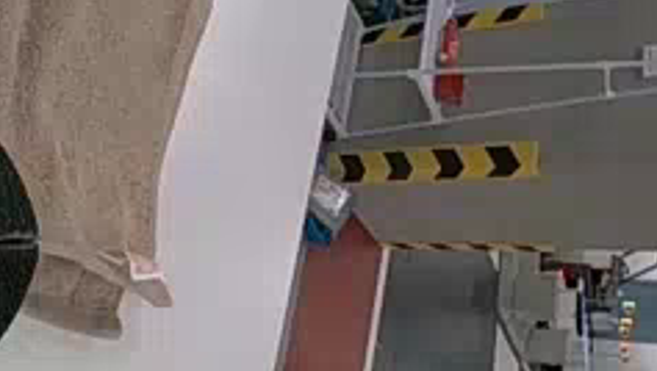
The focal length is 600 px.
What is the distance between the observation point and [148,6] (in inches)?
12.84

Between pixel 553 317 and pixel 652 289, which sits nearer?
pixel 553 317

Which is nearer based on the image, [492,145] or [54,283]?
[54,283]

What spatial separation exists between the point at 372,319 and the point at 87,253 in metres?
2.940

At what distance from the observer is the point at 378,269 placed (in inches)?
125.62

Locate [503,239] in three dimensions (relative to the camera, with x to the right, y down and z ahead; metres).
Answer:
(0.759, 0.248, 2.800)

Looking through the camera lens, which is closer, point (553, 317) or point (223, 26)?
point (223, 26)

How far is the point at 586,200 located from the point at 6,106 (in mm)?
2391

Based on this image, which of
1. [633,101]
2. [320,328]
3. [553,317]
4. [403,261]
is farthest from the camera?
[553,317]

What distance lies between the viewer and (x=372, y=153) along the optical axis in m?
2.440

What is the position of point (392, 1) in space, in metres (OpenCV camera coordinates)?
(0.268, -0.818, 2.842)

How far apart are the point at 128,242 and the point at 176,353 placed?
0.295 ft

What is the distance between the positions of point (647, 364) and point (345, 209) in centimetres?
1314.6

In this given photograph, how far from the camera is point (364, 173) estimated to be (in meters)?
2.481

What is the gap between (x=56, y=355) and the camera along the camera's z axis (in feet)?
0.864

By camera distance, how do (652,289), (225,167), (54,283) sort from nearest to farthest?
(54,283), (225,167), (652,289)

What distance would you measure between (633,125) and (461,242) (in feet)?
3.181

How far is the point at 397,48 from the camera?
8.710 ft

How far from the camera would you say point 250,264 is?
43.4cm

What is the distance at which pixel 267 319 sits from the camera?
1.483ft

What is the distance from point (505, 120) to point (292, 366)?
1196 mm

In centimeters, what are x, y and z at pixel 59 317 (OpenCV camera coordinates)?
(-12.2, 6.0, 25.5)

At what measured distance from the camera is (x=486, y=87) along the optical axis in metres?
2.410
